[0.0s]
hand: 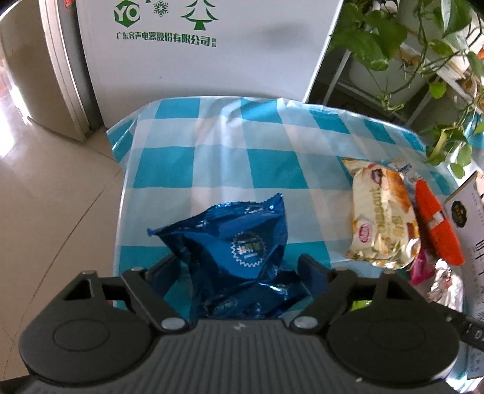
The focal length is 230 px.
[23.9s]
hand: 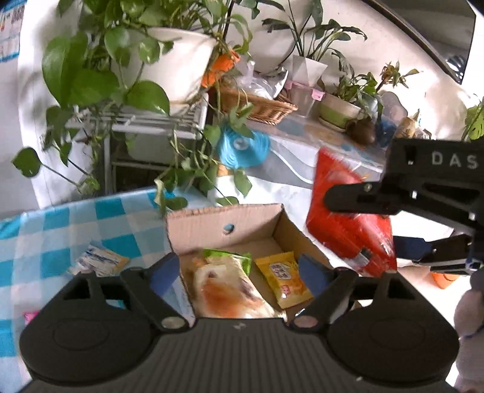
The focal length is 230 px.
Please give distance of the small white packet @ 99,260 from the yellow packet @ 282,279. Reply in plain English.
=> About 257mm apart.
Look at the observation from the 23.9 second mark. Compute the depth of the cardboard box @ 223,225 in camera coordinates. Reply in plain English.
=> Approximately 318mm.
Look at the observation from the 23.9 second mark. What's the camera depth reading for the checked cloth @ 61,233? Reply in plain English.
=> Somewhere near 290mm.
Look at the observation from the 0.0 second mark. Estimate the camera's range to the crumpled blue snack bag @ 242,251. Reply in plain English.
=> 120mm from the camera.
